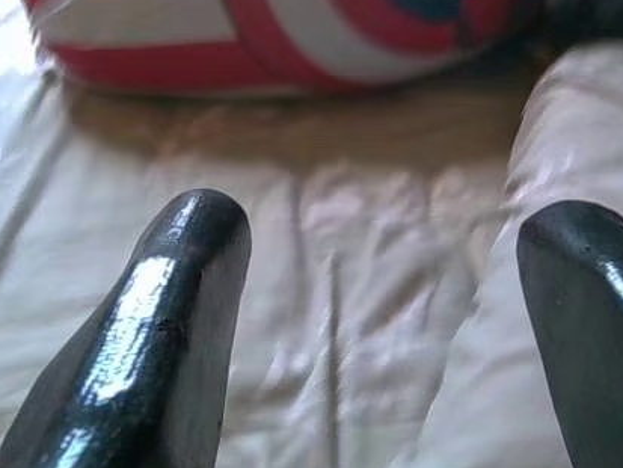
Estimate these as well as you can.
**distance from camera to point (567,139) (cm)?**
52.6 centimetres, roughly.

**point (33,118) further than 200 centimetres from cam
Write 1 for yes and 0 for no.**
0

**Let me know the depth of point (186,319). Measure in cm.**
6.9 centimetres from the camera.

**Is point (593,86) nearer to the camera than point (195,286), or the other way round?**
Pretty sure it's point (195,286).

